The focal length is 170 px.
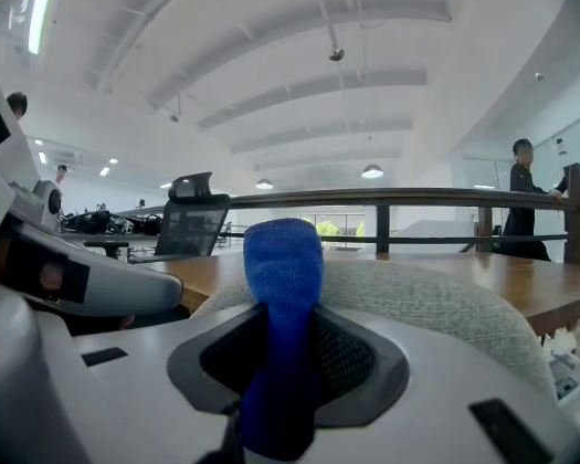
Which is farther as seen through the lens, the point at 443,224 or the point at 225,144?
the point at 225,144

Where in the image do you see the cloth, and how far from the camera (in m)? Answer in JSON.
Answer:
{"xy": [282, 304], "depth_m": 0.099}

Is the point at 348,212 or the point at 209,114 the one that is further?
the point at 348,212

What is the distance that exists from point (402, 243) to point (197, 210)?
103.4 centimetres

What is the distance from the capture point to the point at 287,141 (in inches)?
173.76

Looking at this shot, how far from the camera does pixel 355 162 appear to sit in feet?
16.497

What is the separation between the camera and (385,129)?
139.38 inches

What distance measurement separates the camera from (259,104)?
3122 millimetres

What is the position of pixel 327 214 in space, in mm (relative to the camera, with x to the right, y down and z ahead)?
(1545, -697, 6780)

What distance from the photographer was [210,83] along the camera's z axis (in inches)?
93.98

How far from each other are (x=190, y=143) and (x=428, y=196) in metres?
5.165

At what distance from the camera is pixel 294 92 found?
2.818 meters

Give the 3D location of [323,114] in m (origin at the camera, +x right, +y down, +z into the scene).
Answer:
(0.793, -2.764, 3.403)

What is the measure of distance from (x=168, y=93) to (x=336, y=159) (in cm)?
485.0

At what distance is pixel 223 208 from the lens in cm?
80.0

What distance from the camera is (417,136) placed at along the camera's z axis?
308.8 cm

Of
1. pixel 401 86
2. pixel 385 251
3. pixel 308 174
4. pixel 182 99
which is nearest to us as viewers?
pixel 385 251

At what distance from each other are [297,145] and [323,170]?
1510 mm
